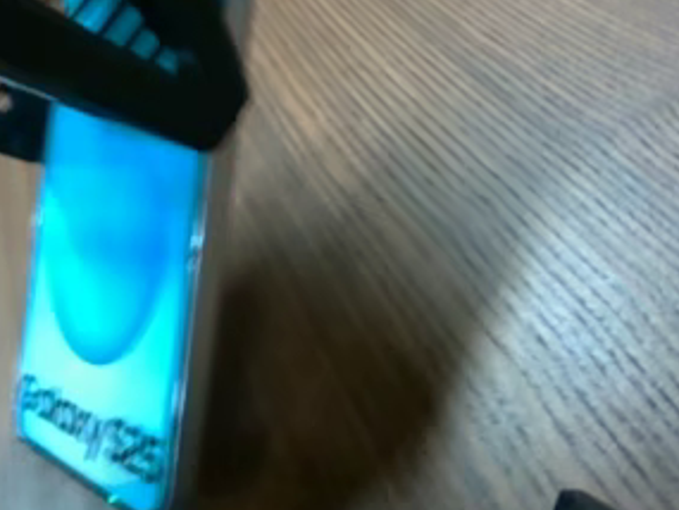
Report the depth value at the point at (637,251). Use cm. Answer in JSON. Answer: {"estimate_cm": 15.8}
If I'm looking through this camera, how far away is the point at (530,182) in cm? Answer in JSON. Answer: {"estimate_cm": 17.9}
How much distance separates the camera from the point at (644,60) in cm? Answer in JSON. Answer: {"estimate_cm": 19.0}
Next: the point at (389,418) or the point at (363,206), which is closer to the camera? Answer in JSON. Answer: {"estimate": "point at (389,418)"}
Please verify whether the lens is less than 20 centimeters from the point at (22,51). Answer in JSON. Answer: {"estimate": true}
Tell me the distance from the viewpoint to the point at (522,25). Use cm. Answer in JSON. Answer: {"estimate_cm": 21.6}
The point at (522,25) and the point at (637,251): distance in cm? Answer in JSON. Answer: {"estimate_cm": 8.5}
What's the as-the-crow-flies distance from the point at (22,51) to the point at (530,182) in cm? Answer in JSON. Answer: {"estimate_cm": 11.6}
